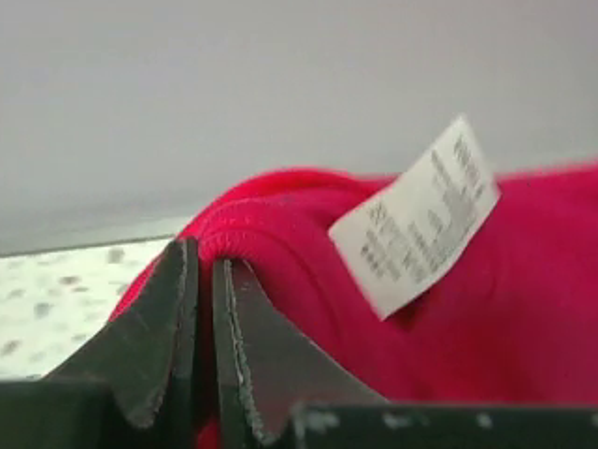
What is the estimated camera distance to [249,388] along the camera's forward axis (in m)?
0.077

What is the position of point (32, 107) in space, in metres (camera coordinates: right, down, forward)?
(-0.238, -0.104, 0.632)

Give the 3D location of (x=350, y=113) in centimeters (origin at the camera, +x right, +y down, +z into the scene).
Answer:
(4.2, -9.3, 61.8)

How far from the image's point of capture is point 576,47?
540mm

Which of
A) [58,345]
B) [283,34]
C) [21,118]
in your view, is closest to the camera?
[283,34]

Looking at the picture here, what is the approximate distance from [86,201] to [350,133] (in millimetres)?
306

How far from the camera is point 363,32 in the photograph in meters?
0.534

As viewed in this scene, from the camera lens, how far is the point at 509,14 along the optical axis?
51.3cm

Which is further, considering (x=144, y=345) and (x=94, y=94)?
(x=94, y=94)

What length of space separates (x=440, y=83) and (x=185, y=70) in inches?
7.87

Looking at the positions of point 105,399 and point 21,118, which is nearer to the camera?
point 105,399

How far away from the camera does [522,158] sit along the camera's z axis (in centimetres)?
66.6

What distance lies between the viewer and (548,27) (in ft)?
1.716

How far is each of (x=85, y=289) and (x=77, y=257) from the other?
1.90 inches

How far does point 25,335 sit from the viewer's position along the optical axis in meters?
0.795

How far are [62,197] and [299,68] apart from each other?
335 millimetres

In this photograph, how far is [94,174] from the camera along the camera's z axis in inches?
28.55
